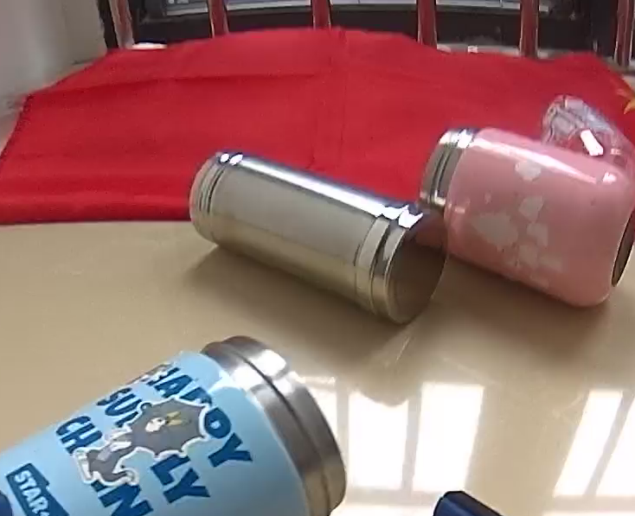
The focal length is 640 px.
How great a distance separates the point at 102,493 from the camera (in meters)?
0.168

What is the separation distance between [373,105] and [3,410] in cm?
40.0

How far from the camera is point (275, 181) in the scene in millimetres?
379

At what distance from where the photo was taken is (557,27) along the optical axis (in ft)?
2.671

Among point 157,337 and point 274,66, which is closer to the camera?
point 157,337

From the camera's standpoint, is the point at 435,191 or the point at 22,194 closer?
the point at 435,191

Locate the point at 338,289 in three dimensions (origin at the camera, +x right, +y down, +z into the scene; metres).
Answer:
(0.012, 0.017, 0.355)

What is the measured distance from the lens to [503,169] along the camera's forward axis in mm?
347

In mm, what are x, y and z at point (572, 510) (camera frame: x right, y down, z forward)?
(114, 104, 249)

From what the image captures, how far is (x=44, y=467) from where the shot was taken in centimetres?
17.2

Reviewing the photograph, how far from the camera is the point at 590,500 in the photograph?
253 millimetres

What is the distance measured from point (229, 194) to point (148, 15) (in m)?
0.608

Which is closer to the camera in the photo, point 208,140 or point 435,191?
point 435,191

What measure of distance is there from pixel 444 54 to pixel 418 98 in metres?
0.177

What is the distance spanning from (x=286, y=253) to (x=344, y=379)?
0.281 feet

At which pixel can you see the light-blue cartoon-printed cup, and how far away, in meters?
[154, 499], 0.171 meters

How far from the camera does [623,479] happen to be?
0.261m

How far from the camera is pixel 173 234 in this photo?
452 mm
